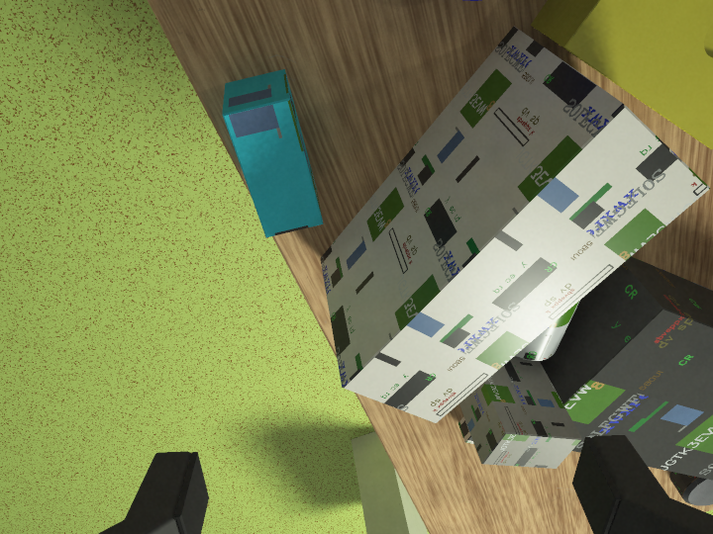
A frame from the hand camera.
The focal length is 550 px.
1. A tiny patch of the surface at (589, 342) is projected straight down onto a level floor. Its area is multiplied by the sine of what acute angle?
0 deg
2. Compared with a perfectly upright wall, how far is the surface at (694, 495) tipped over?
89 deg
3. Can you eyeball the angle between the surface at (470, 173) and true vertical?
0 deg
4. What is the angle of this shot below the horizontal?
51 deg
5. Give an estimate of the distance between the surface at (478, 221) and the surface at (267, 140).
4.6 in
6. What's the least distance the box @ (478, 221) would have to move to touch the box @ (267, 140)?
1.4 in
